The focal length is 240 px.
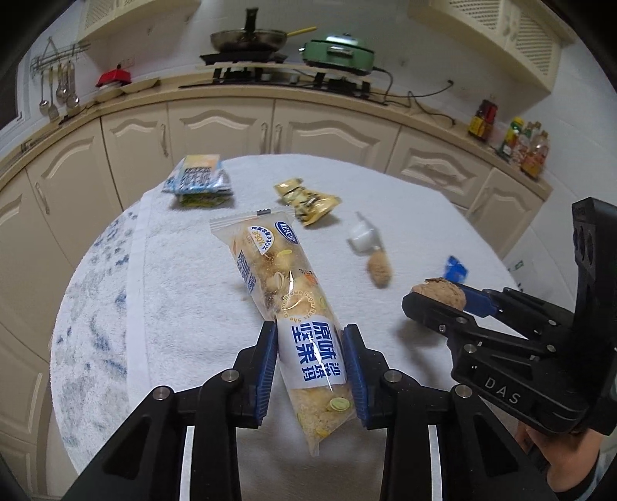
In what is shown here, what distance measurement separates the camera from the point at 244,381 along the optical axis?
0.271 feet

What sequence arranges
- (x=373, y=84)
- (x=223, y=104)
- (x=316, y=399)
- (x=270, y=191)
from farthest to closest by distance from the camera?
(x=373, y=84) → (x=223, y=104) → (x=270, y=191) → (x=316, y=399)

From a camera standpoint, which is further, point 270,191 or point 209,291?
point 270,191

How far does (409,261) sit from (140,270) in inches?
11.73

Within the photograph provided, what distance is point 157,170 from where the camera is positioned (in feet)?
2.78

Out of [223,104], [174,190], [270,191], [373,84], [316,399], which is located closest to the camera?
[316,399]

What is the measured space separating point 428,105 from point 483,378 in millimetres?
1416

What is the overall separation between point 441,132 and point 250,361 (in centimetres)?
87.2

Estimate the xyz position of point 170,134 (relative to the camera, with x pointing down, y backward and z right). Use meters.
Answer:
(-0.522, -0.730, -0.528)

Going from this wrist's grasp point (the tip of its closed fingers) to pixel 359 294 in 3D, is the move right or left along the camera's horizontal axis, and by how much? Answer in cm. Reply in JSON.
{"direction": "right", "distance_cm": 4.7}

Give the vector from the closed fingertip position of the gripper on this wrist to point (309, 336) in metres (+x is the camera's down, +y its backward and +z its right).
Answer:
(-0.002, 0.009, 0.001)

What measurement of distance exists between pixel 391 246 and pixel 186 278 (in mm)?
226

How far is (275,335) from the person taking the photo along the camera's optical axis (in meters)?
0.12

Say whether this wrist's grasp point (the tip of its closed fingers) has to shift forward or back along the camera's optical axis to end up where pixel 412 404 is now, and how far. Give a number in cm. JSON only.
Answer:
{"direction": "back", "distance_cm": 6.4}

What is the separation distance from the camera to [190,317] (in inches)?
7.44

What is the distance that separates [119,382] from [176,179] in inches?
10.42

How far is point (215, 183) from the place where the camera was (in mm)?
294

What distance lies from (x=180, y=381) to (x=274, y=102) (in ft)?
2.59

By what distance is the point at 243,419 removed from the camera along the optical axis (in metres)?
0.07

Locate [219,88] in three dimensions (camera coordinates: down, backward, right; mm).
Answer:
(-599, -607, -289)

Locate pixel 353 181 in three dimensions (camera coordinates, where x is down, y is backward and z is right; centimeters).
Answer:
(-14.5, -37.9, 7.3)

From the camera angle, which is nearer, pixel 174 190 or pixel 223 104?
pixel 174 190

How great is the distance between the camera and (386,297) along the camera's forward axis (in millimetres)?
223

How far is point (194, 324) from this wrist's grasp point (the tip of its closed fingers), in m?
0.11

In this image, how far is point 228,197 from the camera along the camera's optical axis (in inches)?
12.43

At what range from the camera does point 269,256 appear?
0.15 metres
